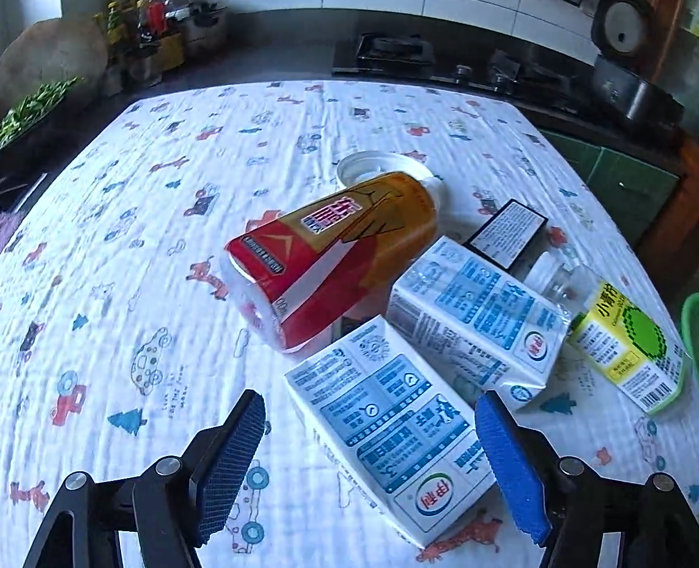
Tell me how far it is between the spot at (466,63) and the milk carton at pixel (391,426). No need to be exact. About 106 cm.
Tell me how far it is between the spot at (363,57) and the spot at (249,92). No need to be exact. About 39 cm.
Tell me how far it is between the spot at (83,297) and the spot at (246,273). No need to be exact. About 19 cm.
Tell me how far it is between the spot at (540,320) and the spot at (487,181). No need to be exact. About 23 cm.
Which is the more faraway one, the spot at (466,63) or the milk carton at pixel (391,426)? The spot at (466,63) is farther.
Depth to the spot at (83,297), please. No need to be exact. Roughly 24 cm.
